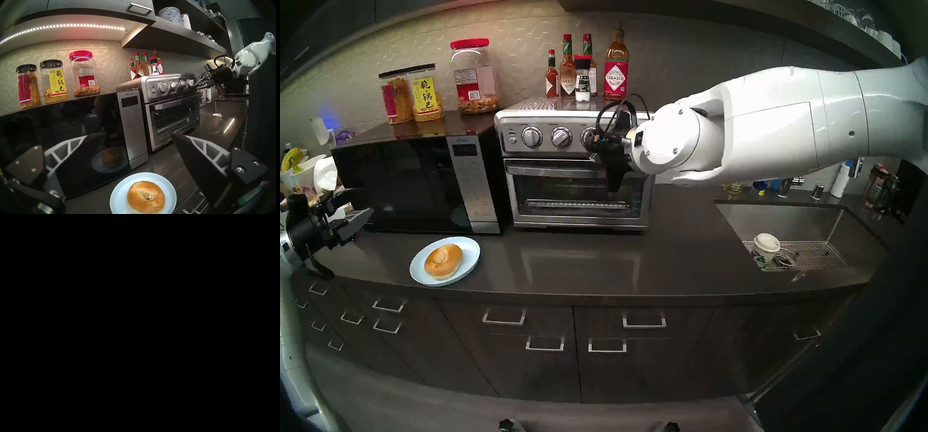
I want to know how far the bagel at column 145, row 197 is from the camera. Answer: 23.9 cm.
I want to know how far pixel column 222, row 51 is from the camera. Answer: 109.0 cm.
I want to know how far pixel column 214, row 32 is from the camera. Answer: 122.1 cm.
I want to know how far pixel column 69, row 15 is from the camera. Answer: 31.3 cm.
